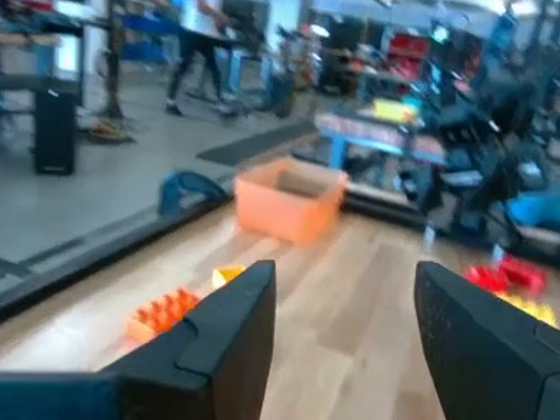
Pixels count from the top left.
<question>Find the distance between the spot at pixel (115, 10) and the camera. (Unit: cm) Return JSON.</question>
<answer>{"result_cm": 445.7}</answer>
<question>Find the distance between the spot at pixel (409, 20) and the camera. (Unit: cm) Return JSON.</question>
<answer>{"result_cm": 450.9}</answer>
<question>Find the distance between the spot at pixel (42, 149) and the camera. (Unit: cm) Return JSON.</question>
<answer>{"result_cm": 329.4}</answer>
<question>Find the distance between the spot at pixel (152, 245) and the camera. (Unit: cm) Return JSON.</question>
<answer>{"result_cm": 57.0}</answer>
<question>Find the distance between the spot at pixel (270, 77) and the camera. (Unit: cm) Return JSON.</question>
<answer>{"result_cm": 509.9}</answer>
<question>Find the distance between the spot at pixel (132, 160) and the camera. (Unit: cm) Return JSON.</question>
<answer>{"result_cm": 384.5}</answer>
